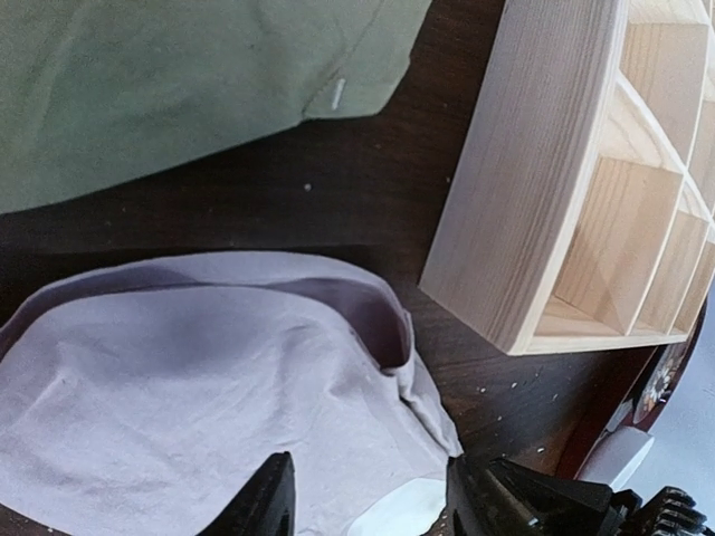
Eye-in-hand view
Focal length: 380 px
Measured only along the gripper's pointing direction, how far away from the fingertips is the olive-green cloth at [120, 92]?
~0.018 meters.

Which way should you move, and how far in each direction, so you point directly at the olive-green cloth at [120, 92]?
Left 0.061 meters, up 0.099 meters.

